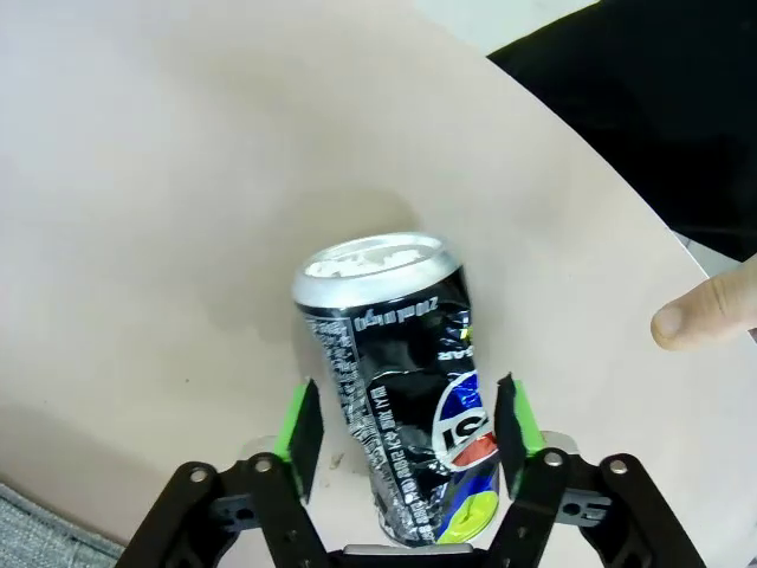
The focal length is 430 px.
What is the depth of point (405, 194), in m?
0.15
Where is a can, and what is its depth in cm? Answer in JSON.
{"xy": [385, 304], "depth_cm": 10.9}
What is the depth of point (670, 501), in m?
0.26
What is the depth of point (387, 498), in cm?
13.2
